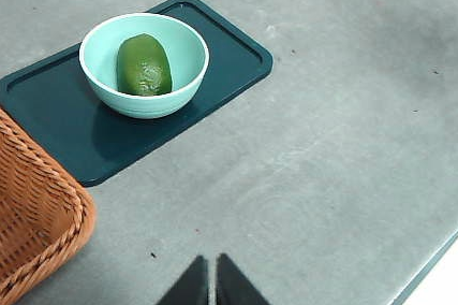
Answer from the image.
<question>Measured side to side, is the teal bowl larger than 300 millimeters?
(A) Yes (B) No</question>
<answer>B</answer>
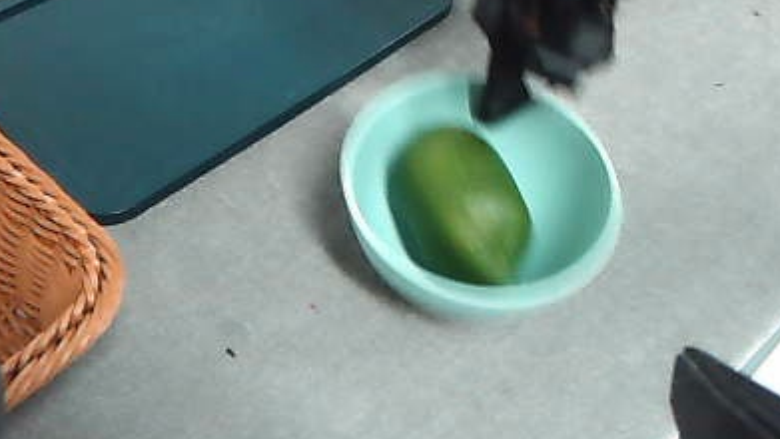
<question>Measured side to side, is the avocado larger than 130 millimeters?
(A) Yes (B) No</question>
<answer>B</answer>
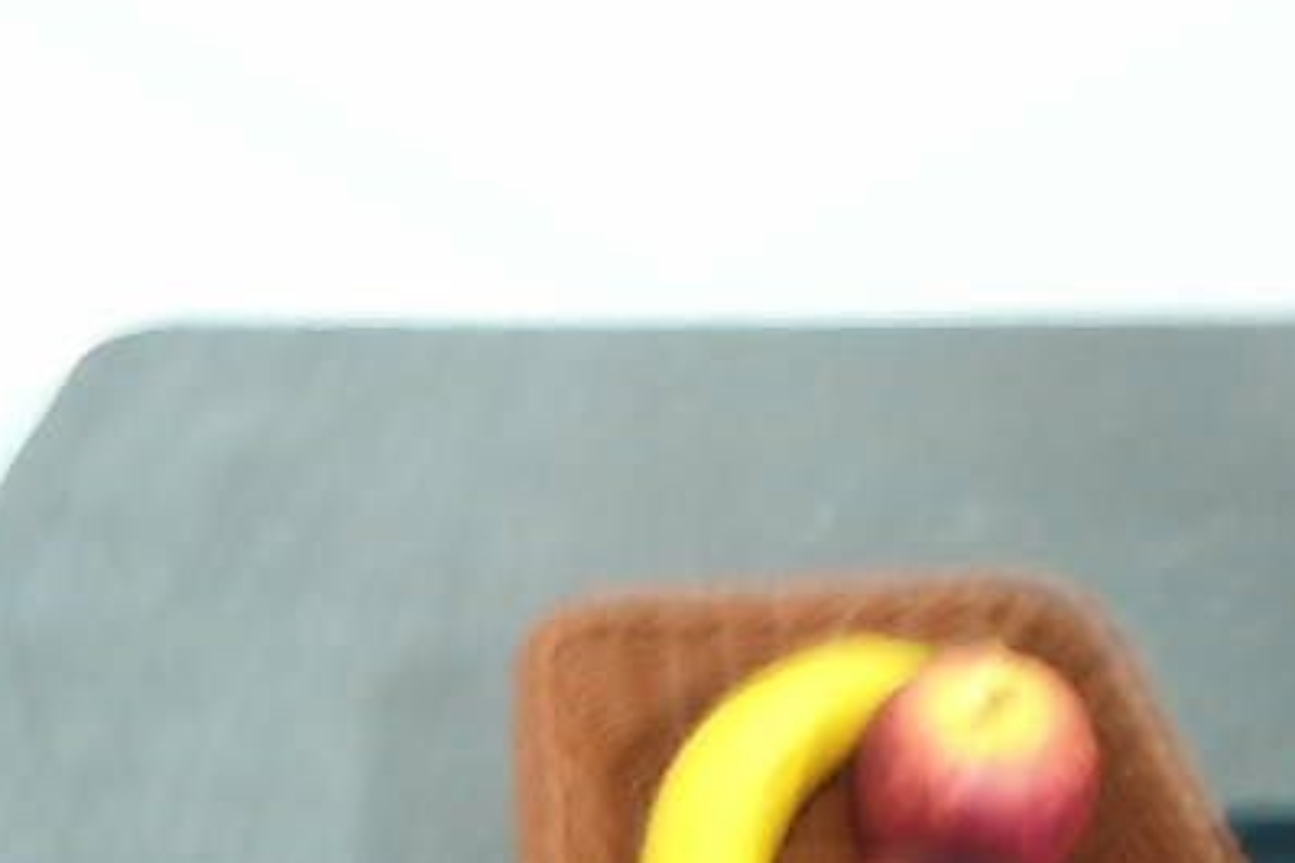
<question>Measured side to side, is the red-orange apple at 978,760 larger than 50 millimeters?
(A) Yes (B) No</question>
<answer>A</answer>
